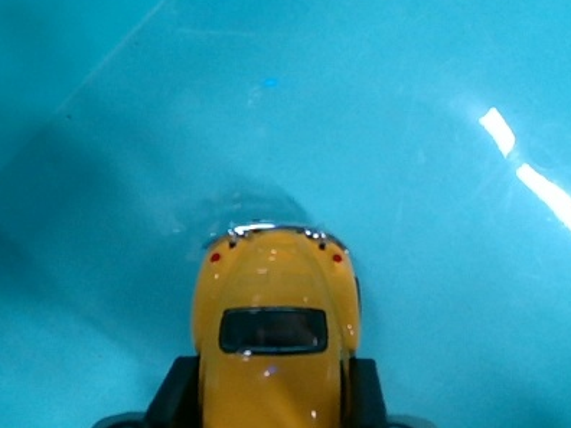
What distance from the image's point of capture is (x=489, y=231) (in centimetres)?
17.5

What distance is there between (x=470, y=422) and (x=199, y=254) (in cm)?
10.9

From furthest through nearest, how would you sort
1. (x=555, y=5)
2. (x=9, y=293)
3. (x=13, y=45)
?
(x=9, y=293) → (x=555, y=5) → (x=13, y=45)

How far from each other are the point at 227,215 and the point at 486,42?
0.308 ft

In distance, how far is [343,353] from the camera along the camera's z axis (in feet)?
0.493

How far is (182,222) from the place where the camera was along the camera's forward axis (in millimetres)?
174

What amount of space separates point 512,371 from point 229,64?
0.448ft

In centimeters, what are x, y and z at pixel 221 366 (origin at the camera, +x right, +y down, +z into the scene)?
(-1.6, 3.8, 14.1)

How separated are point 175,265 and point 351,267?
5.6 centimetres

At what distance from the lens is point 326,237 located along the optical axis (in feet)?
0.545

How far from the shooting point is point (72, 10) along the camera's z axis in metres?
0.139

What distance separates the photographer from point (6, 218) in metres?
0.174

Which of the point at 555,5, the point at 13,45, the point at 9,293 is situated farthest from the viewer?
the point at 9,293

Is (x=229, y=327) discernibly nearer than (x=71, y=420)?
Yes

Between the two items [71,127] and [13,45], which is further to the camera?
[71,127]

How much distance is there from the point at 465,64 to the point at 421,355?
3.74 inches

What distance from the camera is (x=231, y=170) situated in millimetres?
169

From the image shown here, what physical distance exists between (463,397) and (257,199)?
98mm

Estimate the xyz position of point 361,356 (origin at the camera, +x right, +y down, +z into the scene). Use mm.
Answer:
(25, 47, 185)

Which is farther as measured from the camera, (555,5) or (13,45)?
(555,5)

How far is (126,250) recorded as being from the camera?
176 mm

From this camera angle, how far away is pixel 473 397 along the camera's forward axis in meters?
0.189

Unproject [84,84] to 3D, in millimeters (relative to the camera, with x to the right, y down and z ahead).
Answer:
(-58, -38, 164)
